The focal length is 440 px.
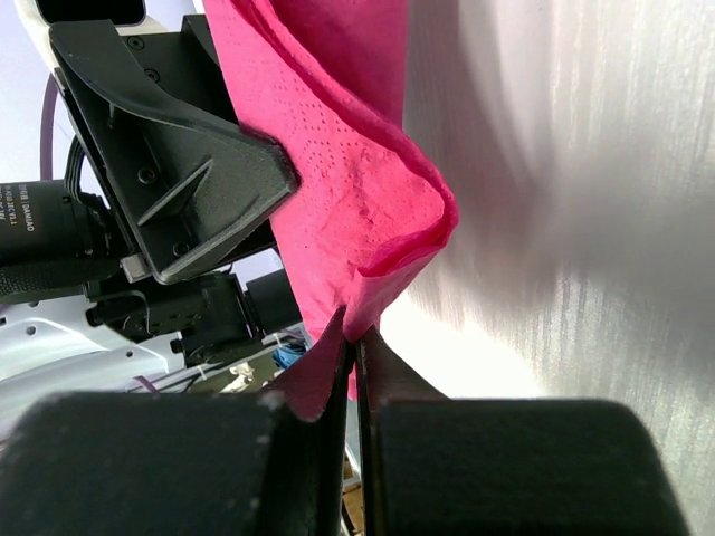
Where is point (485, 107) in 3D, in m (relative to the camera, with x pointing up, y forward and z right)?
(0.040, 0.108, 0.031)

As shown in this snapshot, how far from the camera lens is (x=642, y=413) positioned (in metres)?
0.095

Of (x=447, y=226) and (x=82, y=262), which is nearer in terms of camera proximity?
(x=447, y=226)

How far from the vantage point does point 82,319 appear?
0.282m

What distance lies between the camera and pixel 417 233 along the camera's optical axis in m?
0.104

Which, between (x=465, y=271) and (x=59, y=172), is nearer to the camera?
(x=465, y=271)

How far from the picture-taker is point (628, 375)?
9.5cm

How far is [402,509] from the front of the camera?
2.9 centimetres

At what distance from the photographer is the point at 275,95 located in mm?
106

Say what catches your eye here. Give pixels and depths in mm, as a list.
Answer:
- napkin (358, 201): 107 mm

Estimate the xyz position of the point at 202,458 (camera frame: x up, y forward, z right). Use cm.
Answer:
(-1.4, 3.1, -1.1)

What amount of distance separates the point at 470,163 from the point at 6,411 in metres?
0.411

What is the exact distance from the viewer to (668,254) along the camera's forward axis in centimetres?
7.6

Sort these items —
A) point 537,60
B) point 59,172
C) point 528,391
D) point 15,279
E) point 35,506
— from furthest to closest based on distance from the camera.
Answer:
point 59,172, point 15,279, point 528,391, point 537,60, point 35,506

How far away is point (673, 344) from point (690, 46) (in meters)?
0.052

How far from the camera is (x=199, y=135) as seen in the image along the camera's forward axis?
0.424ft

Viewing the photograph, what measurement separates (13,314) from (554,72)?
0.322 m

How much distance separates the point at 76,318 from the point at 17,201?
100 millimetres
